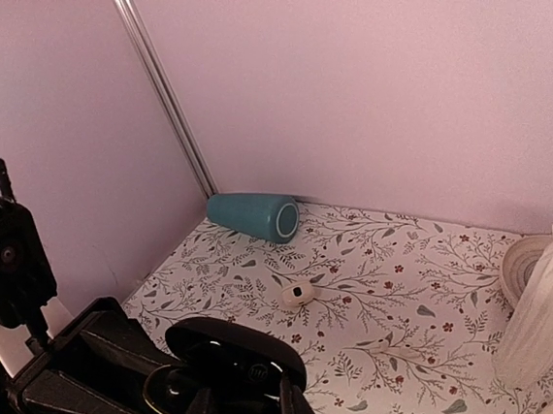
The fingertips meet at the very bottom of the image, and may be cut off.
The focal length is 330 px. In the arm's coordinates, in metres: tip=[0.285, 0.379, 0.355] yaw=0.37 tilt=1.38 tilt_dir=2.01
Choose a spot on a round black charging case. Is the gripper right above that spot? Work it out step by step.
Round black charging case: at (235, 366)
Going straight down, the gripper lands at: (258, 411)
Gap right in the picture ~ -0.005 m
Gap up in the picture ~ 0.015 m
Picture right, in the arm's axes = (cos(yaw), sin(yaw)) = (cos(0.37), sin(0.37)) = (0.932, 0.362)
Picture up, in the arm's axes = (-sin(yaw), cos(yaw)) = (-0.362, 0.932)
Move = gap right * picture right + gap up * picture up = -0.005 * (0.932, 0.362) + 0.015 * (-0.362, 0.932) = (-0.010, 0.012) m
New position = tip + move = (0.285, 0.379) + (-0.010, 0.012) = (0.275, 0.391) m
Length of the move = sqrt((-0.010)**2 + 0.012**2) = 0.016 m
Lined up (within 0.02 m)? 0.016 < 0.02, so yes
